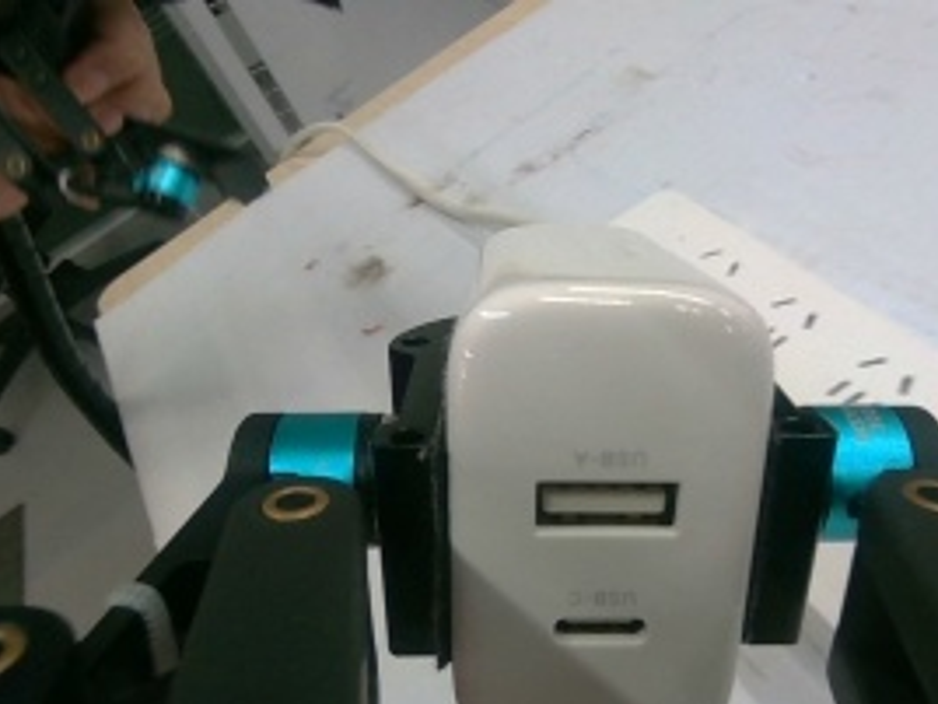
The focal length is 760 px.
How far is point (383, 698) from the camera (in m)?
0.268
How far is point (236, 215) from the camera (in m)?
0.571
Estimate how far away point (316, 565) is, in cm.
6.7
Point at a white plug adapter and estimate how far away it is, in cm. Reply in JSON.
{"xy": [610, 359], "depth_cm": 7.7}
